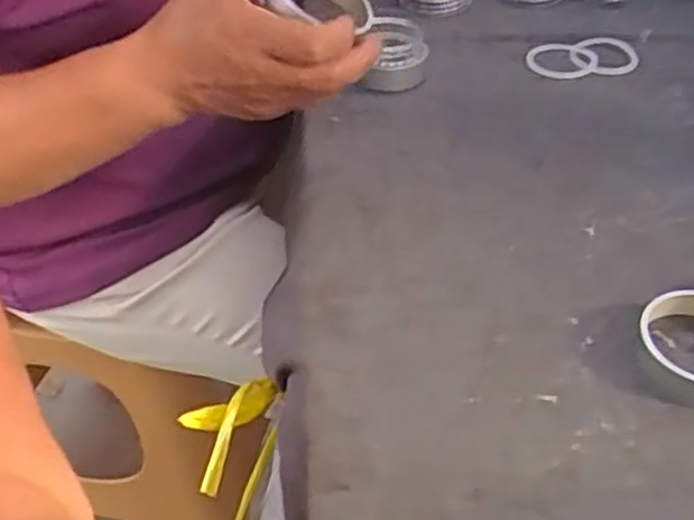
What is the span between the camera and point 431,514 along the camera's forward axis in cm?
33.0

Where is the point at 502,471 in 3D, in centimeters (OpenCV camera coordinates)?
(6.9, 9.3, 34.7)

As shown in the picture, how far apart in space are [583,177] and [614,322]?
134 mm

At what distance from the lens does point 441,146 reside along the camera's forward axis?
54.8cm

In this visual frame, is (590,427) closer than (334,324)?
Yes

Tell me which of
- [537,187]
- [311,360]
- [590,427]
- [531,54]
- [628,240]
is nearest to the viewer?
[590,427]

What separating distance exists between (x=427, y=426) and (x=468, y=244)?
0.13m

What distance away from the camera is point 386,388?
38.7 cm

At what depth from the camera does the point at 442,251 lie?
46.0 cm

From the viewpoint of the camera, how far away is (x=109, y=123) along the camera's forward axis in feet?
1.60

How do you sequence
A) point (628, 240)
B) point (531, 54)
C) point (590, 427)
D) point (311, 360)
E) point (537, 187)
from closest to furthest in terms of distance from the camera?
1. point (590, 427)
2. point (311, 360)
3. point (628, 240)
4. point (537, 187)
5. point (531, 54)

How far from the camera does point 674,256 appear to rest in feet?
1.46

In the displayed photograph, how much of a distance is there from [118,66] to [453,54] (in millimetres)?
275

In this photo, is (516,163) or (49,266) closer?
(516,163)

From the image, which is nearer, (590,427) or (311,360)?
(590,427)

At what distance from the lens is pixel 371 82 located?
1.946ft

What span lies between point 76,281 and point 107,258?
3.0 cm

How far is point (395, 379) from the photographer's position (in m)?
0.39

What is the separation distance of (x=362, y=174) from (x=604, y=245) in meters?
0.16

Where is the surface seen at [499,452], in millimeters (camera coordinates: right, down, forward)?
(69, 87, 355)

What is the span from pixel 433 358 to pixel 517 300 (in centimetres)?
6.0

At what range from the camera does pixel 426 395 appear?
381 millimetres

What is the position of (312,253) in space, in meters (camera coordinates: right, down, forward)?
(-0.020, -0.004, 0.463)
